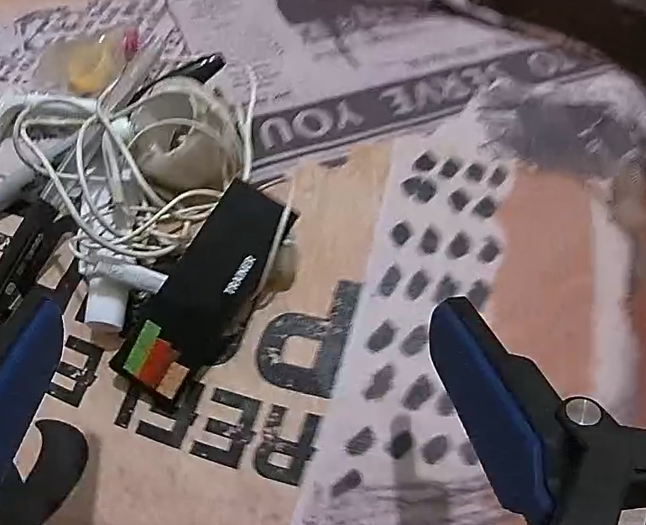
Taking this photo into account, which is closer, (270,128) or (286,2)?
(270,128)

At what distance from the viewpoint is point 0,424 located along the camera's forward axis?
0.075 meters

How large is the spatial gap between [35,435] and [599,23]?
1.200 ft

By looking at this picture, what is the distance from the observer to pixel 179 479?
0.471 ft

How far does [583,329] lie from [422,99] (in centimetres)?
11.9

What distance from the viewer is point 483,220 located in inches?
7.36

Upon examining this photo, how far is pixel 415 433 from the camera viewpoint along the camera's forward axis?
151 mm

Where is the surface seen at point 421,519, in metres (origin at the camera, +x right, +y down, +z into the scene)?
(0.031, 0.076, 0.138)

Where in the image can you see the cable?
(126, 158)

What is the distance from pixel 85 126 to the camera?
191 millimetres

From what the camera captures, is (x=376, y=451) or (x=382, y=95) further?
(x=382, y=95)

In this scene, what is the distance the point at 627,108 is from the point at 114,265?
23.9 cm

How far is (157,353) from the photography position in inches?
6.01

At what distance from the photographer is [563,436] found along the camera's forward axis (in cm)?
7.4

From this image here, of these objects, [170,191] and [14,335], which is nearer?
[14,335]

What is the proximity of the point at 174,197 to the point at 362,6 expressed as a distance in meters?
0.156

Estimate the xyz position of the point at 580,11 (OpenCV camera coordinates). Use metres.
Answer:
(0.172, -0.148, 0.273)

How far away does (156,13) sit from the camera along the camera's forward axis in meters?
0.256
